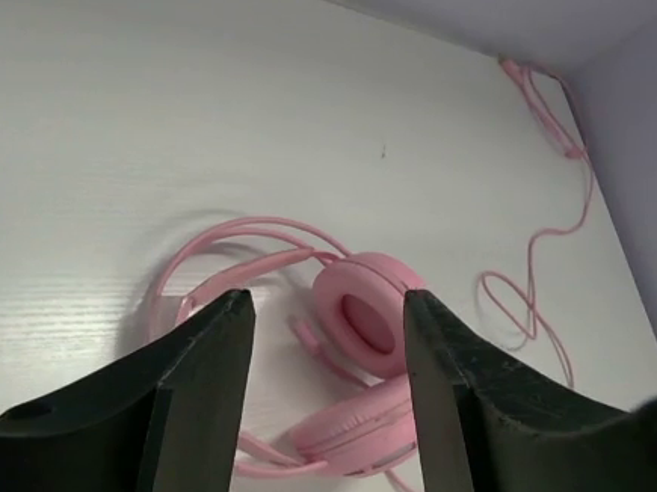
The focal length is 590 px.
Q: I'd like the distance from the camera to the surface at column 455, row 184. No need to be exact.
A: 0.67 meters
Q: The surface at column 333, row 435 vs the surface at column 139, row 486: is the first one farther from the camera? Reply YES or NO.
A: YES
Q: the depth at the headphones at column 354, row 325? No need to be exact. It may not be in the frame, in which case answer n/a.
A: 0.44 meters
